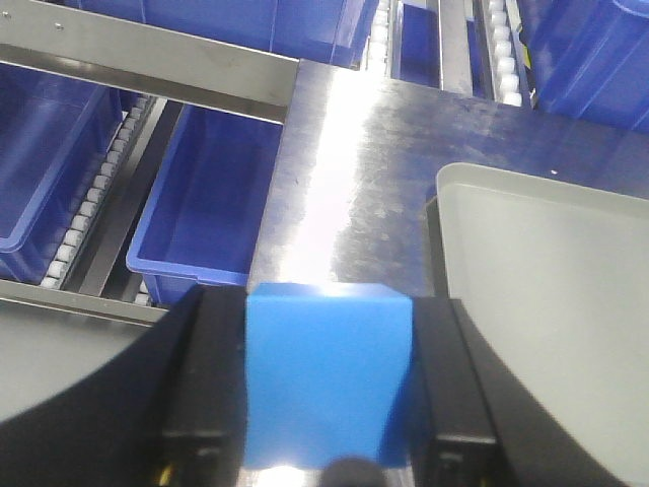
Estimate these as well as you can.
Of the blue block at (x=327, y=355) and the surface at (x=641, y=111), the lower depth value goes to the blue block at (x=327, y=355).
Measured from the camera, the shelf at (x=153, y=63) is 56.1 cm away.
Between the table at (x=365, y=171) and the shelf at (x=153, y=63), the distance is 29.6 cm.
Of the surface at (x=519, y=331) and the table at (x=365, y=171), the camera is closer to the surface at (x=519, y=331).
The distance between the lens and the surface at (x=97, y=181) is 101.4 cm.
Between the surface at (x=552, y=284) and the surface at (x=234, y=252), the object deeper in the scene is the surface at (x=234, y=252).
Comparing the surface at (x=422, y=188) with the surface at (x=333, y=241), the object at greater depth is the surface at (x=422, y=188).
